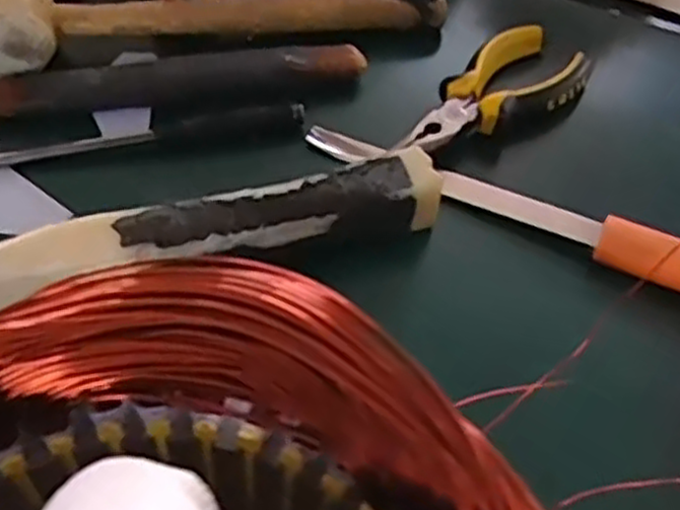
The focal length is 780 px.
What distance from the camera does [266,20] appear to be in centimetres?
44.1

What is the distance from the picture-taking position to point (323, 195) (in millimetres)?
344

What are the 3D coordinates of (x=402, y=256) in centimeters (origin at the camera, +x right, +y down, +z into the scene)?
(3.0, 0.0, 37.3)

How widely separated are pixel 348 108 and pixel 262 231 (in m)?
0.142

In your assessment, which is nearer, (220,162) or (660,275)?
(660,275)

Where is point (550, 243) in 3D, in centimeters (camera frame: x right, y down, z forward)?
(10.0, -0.5, 37.1)

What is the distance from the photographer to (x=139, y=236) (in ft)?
1.053

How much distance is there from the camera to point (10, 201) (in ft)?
1.223

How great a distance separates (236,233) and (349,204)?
0.052 metres

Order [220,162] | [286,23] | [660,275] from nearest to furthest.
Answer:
1. [660,275]
2. [220,162]
3. [286,23]

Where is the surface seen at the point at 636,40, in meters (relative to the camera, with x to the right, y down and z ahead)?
(0.185, -0.134, 0.489)

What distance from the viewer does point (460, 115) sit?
0.401 meters

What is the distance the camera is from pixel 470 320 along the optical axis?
0.372 m

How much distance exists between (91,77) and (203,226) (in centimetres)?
13.8

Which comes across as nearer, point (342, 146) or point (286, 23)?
point (342, 146)

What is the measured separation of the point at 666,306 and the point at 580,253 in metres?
0.044

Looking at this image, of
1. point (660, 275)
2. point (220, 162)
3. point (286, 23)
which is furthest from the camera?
point (286, 23)

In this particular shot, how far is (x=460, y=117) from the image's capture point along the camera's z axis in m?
0.400

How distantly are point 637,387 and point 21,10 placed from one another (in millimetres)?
351

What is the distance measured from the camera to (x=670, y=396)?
1.098ft

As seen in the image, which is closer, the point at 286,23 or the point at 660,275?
the point at 660,275

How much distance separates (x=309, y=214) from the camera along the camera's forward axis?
0.340 meters

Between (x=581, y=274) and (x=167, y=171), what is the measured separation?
0.206 m
